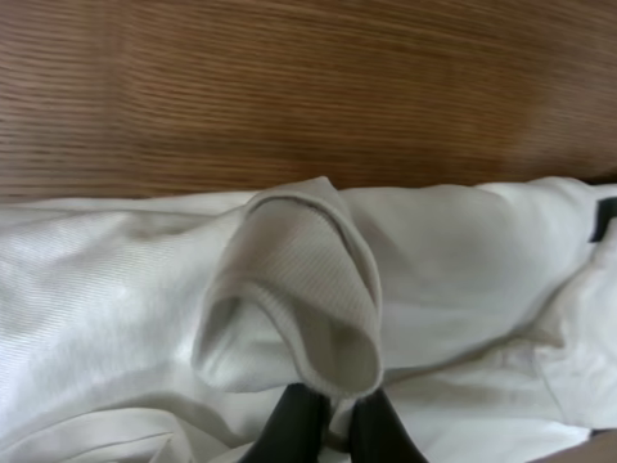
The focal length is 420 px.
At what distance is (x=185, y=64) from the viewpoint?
150 millimetres

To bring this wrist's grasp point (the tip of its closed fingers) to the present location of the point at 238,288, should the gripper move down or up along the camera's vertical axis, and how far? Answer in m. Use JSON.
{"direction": "up", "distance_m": 0.021}

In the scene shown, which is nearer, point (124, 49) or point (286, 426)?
point (286, 426)

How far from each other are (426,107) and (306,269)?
117 millimetres

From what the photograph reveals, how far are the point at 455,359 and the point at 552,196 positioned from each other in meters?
0.084

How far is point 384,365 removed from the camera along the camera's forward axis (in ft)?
0.560

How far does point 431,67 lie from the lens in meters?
0.179

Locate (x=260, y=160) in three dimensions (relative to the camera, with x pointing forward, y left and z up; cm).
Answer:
(16.0, 1.8, 2.7)

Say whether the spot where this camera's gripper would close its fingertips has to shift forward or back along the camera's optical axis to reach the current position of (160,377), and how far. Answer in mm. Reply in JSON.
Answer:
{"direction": "forward", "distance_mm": 45}

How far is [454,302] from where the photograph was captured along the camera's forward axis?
17.3cm

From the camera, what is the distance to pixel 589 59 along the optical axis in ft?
0.676

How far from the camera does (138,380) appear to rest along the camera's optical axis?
0.139m

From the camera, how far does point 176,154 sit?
0.496ft

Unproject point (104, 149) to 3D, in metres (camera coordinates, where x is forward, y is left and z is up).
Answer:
(0.144, 0.068, 0.027)

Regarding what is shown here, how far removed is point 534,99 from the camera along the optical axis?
19.7cm

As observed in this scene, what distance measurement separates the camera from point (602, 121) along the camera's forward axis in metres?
0.212

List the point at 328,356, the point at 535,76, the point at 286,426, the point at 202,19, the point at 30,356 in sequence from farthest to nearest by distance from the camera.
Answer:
the point at 535,76 > the point at 202,19 > the point at 30,356 > the point at 328,356 > the point at 286,426

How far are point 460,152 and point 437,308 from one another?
2.82 inches

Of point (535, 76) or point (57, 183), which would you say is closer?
point (57, 183)

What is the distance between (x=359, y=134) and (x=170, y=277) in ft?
0.300

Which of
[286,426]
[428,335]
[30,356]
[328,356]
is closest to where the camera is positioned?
[286,426]

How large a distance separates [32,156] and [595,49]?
25.8cm

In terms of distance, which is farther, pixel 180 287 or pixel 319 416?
pixel 180 287

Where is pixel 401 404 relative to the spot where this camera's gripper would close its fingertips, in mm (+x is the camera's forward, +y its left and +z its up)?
(76, -33, -38)

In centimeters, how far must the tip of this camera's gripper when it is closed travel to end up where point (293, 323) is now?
1.7

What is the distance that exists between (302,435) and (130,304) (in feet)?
0.296

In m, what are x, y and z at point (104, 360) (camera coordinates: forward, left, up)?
(0.135, 0.064, -0.041)
